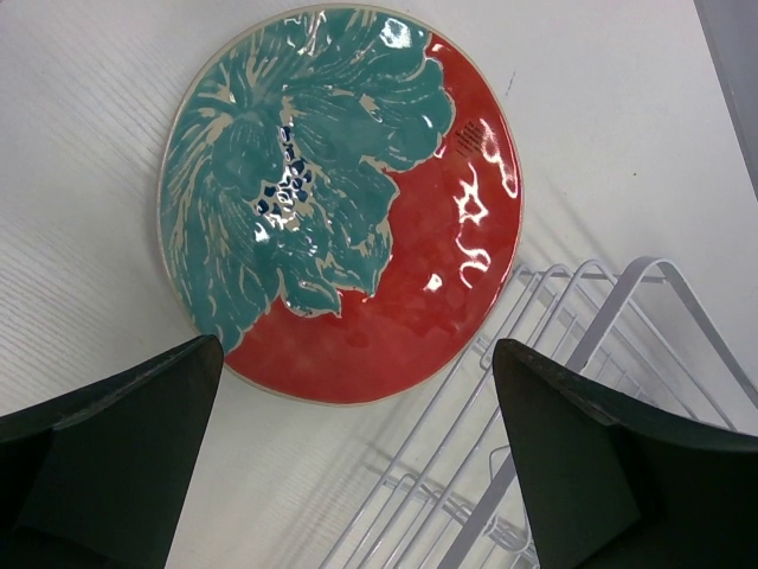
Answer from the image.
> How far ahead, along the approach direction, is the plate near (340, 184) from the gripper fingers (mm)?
127mm
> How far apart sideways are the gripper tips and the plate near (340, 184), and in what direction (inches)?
0.5in to the left
